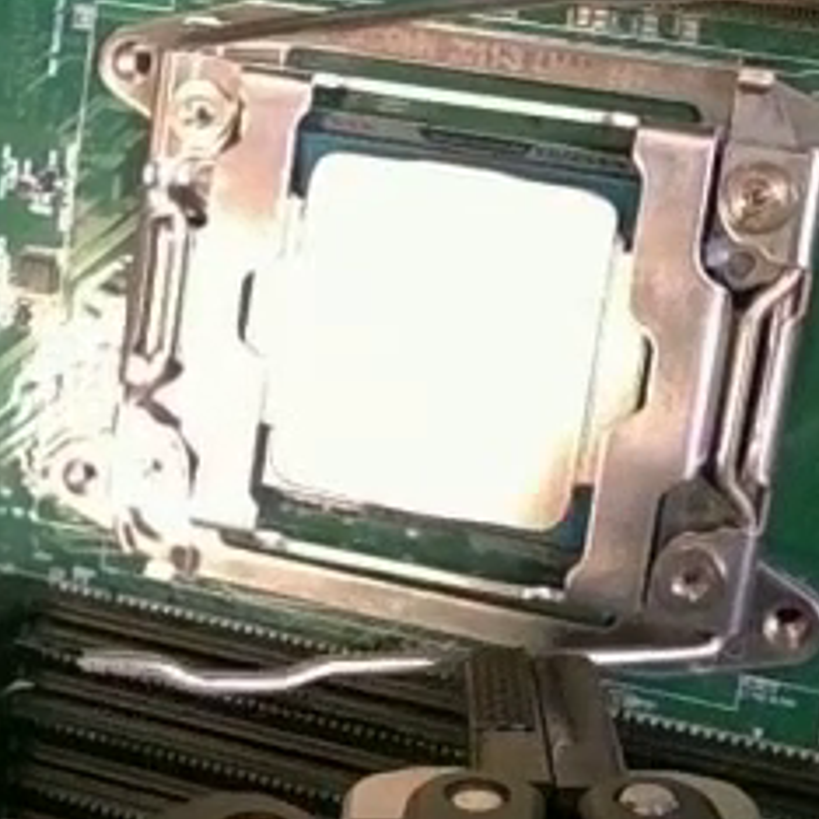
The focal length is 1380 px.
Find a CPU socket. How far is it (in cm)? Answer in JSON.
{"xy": [470, 285], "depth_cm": 16.6}
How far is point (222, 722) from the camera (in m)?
0.183
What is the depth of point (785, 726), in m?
0.172
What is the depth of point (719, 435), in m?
0.164
